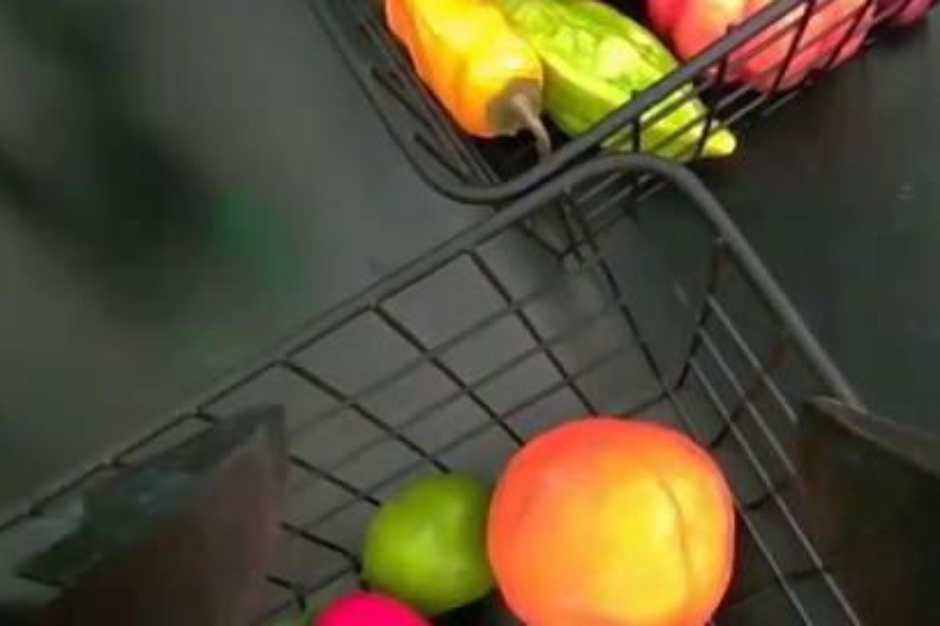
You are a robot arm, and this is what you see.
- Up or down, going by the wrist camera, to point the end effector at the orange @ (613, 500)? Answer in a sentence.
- Per the wrist feed, pointing the jaws at the orange @ (613, 500) needs a move down.
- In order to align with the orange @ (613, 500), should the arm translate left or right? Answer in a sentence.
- Relative to the gripper, the orange @ (613, 500) is on the right.
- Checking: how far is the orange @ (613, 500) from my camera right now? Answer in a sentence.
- The camera's distance to the orange @ (613, 500) comes out to 21.3 cm.
